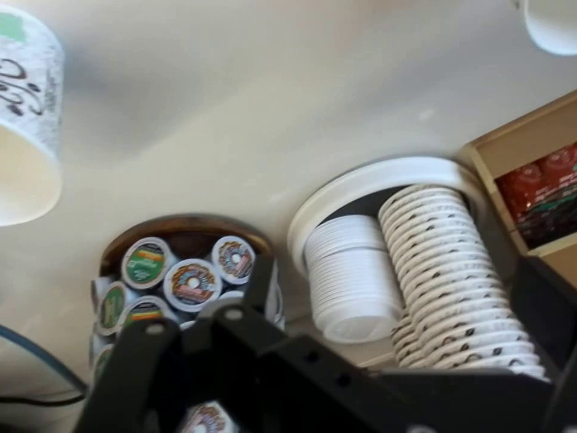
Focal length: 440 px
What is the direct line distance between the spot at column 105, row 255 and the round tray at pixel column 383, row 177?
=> 28.6 cm
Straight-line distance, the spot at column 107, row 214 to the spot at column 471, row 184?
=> 35.8 cm
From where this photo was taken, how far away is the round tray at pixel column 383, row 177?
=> 41.6 cm
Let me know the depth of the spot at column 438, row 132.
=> 41.0 cm
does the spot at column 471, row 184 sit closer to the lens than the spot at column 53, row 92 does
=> nope
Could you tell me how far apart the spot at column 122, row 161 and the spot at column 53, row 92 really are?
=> 12.9 cm
